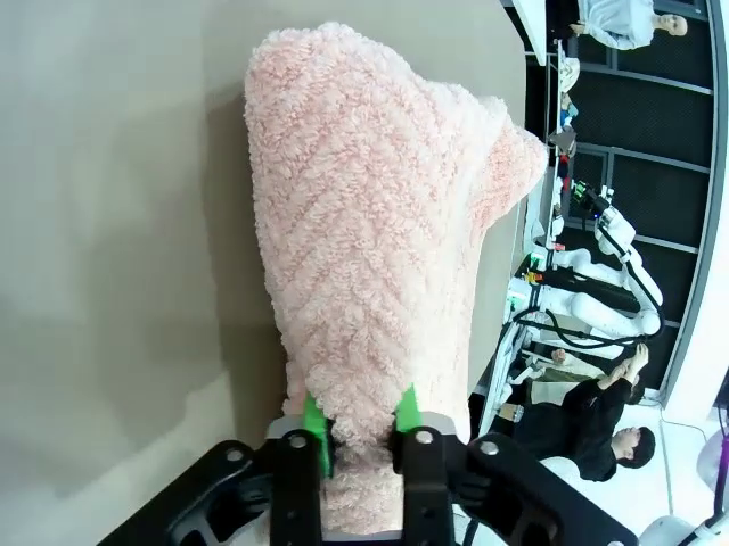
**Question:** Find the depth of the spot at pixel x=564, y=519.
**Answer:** 73 mm.

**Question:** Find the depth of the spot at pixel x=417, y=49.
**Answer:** 241 mm.

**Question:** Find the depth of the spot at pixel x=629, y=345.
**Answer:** 1595 mm.

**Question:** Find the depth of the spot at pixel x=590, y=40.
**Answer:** 3378 mm.

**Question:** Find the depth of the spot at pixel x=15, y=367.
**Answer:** 77 mm.

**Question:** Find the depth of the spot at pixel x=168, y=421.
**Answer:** 128 mm.

